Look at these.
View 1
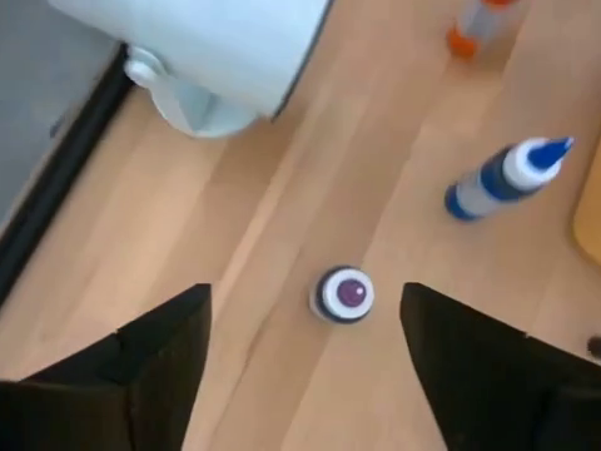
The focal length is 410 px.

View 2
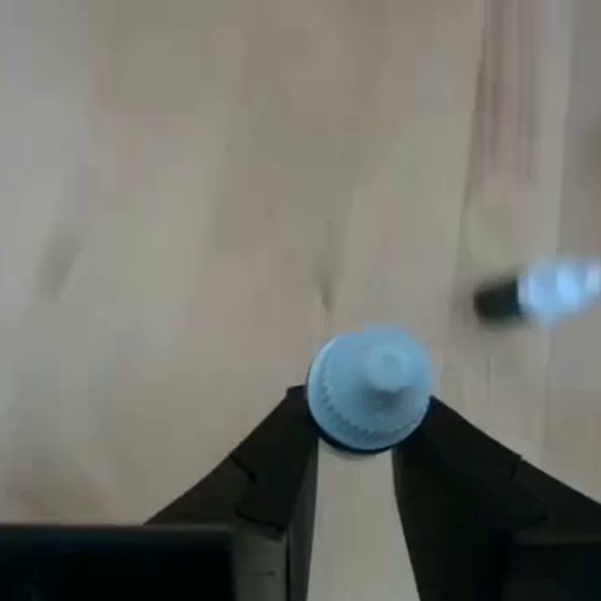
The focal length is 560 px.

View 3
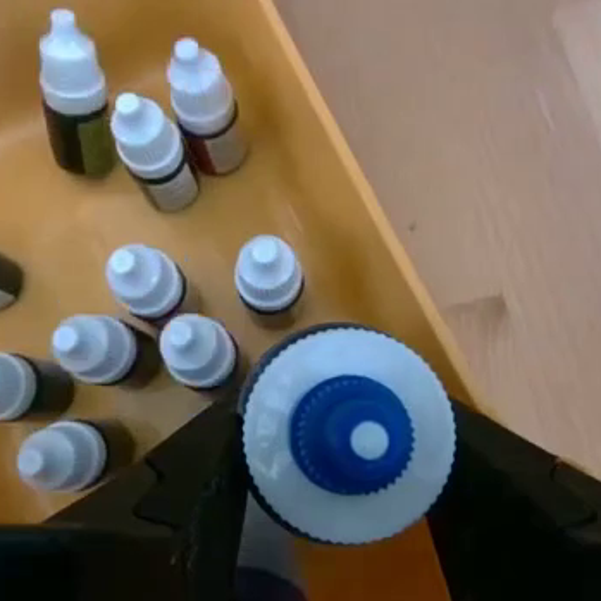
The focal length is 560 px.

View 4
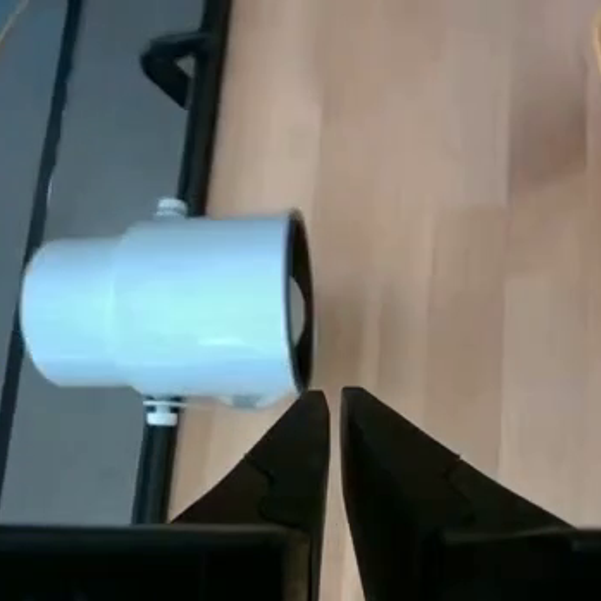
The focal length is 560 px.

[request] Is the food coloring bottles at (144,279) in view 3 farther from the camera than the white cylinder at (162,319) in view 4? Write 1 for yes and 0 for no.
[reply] 0
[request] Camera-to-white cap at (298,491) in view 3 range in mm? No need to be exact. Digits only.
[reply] 73
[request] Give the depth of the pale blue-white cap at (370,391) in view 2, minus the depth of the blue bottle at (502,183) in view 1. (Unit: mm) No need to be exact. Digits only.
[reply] -179
